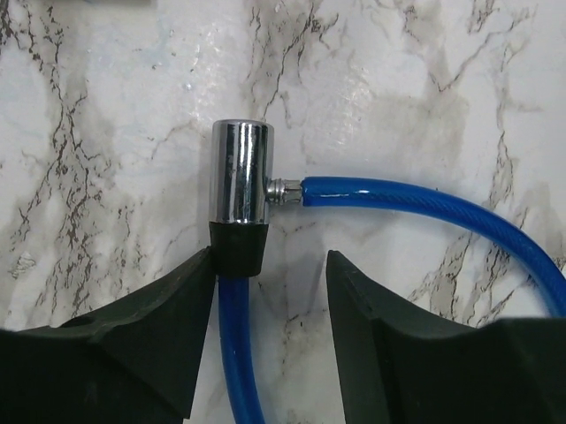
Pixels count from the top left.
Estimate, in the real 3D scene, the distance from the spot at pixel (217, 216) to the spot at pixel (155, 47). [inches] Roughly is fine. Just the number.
3
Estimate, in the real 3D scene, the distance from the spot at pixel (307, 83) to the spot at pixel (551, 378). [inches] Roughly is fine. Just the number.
6
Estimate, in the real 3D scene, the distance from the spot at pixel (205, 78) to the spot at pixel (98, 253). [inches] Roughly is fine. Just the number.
3
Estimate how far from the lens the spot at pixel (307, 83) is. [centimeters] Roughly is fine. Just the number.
15
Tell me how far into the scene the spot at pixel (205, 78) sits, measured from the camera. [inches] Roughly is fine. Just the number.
6
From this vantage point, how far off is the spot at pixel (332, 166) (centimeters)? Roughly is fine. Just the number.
16
